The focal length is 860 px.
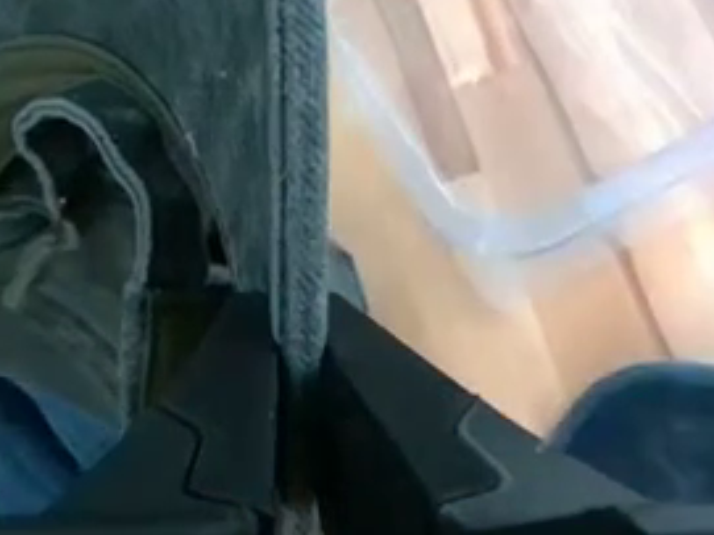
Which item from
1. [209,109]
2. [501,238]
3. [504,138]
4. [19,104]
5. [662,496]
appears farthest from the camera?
[504,138]

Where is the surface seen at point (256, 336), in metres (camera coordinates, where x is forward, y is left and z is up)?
(0.090, 0.011, -0.007)

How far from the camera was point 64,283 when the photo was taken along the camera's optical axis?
170 millimetres

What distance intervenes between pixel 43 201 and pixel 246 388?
106mm

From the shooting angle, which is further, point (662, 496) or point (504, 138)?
point (504, 138)

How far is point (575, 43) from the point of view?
468mm

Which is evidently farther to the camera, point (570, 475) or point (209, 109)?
point (209, 109)

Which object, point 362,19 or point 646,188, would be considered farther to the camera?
point 362,19

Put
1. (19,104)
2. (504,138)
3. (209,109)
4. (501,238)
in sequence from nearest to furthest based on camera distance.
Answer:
(209,109) → (19,104) → (501,238) → (504,138)

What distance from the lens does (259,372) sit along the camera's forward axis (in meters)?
0.08

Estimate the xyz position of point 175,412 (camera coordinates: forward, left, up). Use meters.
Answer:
(0.072, 0.015, -0.012)

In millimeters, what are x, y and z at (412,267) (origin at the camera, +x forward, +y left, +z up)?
(440, -26, 1)

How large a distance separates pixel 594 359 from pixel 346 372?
1.137 ft

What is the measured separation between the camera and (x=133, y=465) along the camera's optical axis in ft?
0.21

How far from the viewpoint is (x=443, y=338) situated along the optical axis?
1.398 feet

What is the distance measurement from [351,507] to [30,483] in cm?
35.4

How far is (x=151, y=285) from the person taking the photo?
143mm

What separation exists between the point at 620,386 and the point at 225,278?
0.28 m

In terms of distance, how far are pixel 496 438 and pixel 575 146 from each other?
39.6 cm

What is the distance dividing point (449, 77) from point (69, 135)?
339mm

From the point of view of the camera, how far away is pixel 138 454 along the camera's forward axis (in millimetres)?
64

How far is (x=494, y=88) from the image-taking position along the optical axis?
0.47 meters

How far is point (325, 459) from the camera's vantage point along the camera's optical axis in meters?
0.09
